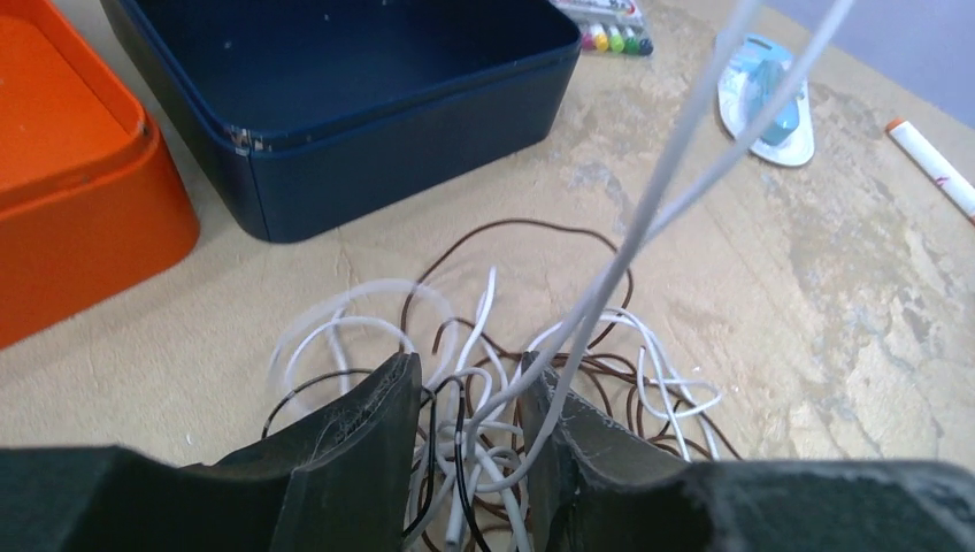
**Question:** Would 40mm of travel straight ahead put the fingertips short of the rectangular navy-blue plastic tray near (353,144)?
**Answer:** Yes

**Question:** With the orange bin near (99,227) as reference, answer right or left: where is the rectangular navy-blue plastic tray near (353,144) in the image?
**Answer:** Right

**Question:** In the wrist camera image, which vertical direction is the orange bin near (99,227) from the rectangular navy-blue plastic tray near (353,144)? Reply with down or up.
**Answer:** Down

